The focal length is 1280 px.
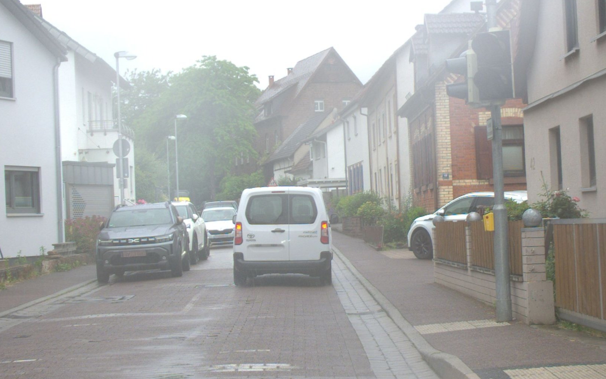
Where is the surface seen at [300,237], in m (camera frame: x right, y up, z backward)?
(-0.04, -0.83, -22.25)

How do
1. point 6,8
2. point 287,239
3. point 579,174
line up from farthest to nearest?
point 6,8
point 287,239
point 579,174

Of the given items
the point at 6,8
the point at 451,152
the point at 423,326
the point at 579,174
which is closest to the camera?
the point at 423,326

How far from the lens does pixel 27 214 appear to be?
3243cm

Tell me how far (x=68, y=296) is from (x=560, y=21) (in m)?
9.89

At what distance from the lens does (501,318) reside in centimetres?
1470

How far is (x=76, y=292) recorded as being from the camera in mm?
23920

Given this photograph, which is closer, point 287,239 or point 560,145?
point 560,145

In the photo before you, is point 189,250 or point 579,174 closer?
point 579,174

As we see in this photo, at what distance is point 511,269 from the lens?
1389 cm

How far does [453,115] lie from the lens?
37166 millimetres

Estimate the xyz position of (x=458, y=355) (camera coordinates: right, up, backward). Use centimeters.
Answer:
(137, -145, -1125)

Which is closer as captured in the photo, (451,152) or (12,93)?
(12,93)

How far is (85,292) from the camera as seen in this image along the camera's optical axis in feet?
79.2

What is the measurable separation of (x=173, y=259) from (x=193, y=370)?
1539 cm

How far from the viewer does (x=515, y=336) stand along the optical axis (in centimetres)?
1280

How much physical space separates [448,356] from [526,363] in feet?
4.82

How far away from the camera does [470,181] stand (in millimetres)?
37205

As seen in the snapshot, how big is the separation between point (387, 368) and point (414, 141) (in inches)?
1526

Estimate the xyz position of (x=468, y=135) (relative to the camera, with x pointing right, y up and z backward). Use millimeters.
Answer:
(4798, 1556, -37214)

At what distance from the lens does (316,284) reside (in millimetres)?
22399

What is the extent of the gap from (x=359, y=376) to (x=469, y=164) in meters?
26.7

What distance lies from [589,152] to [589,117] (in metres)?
0.49
